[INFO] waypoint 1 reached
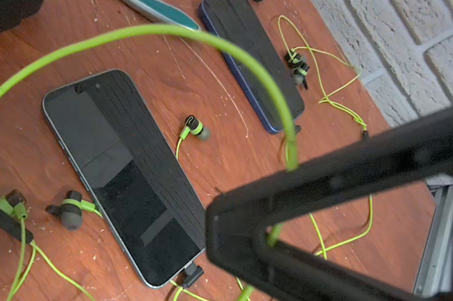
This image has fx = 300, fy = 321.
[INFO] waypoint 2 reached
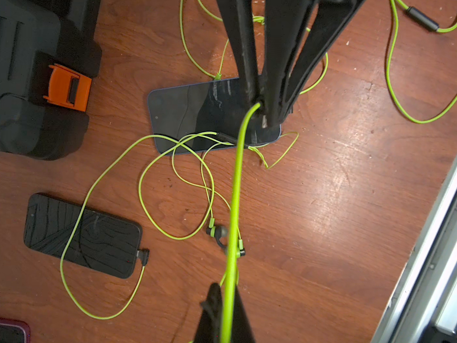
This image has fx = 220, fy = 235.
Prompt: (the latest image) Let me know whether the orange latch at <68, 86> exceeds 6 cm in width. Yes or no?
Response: no

